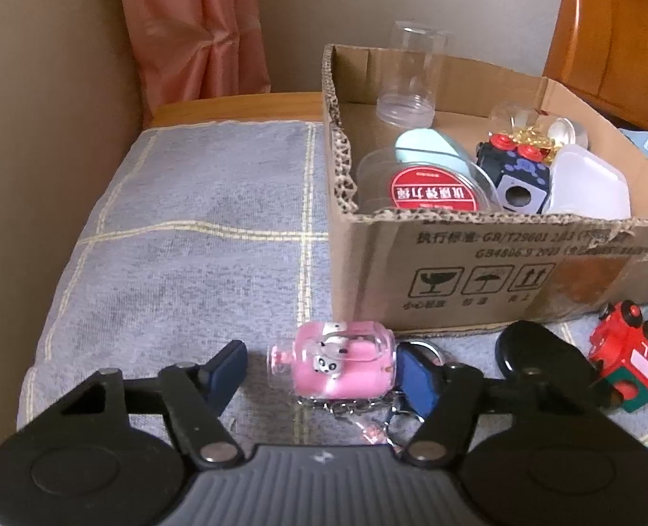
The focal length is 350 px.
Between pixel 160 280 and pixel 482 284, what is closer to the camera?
pixel 482 284

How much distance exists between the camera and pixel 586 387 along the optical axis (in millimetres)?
135

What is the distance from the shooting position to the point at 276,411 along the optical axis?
142 mm

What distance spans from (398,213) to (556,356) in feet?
0.389

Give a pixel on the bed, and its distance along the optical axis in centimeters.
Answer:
(177, 285), 17.9 centimeters

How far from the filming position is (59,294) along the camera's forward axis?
177 mm

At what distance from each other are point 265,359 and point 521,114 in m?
0.282

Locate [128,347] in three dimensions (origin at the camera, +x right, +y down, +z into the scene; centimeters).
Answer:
(-9.7, 4.2, 15.4)

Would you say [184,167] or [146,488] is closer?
[146,488]

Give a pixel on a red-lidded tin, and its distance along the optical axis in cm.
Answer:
(432,190), 15.8 cm

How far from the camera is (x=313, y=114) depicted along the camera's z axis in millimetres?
319

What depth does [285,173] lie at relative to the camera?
0.249 m

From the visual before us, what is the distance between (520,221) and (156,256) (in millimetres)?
186

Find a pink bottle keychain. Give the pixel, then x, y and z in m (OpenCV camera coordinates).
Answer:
(342, 366), at (0.007, 0.040, 0.134)

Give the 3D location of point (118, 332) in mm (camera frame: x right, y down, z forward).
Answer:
(-106, 36, 158)

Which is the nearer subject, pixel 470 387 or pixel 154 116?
pixel 470 387

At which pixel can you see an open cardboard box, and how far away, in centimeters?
(470, 259), 12.5 centimeters

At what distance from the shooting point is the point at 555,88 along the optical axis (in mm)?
285

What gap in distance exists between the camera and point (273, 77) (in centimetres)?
82.3

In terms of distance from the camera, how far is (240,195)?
23.0 centimetres

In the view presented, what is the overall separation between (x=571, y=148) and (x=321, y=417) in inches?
9.25

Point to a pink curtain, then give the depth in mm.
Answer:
(199, 26), 450 mm
